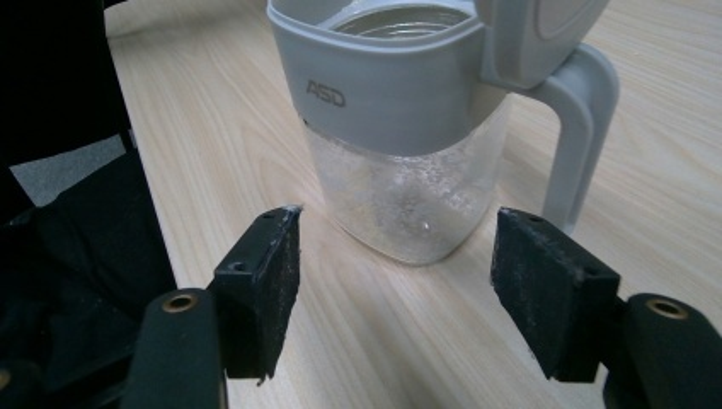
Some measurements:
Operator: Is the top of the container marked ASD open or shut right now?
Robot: Open
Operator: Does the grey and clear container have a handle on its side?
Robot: Yes, there is a grey handle on its side.
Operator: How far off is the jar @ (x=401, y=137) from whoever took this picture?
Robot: 11.2 cm
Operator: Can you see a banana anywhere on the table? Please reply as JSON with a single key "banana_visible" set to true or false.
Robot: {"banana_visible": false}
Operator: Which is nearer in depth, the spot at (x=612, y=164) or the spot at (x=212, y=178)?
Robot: The spot at (x=612, y=164)
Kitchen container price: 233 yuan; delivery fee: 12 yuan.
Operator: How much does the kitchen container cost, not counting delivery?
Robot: 233 yuan
